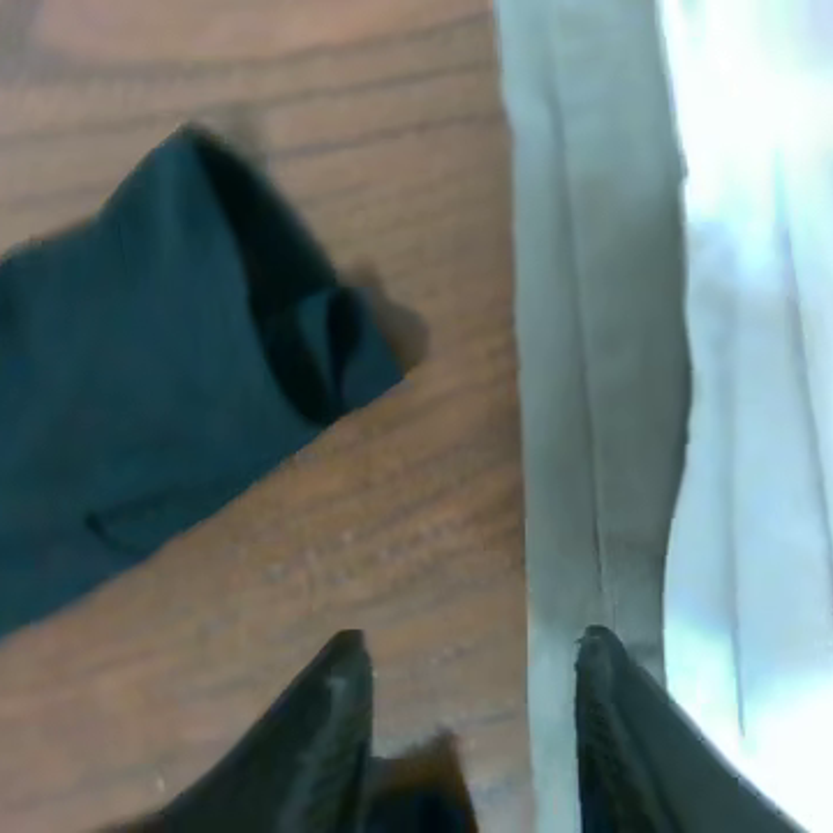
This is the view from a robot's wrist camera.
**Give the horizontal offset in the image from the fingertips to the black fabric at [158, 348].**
73 mm to the left.

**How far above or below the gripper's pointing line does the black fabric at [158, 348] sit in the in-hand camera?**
13 mm up.

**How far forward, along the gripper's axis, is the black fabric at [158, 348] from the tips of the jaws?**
92 mm.

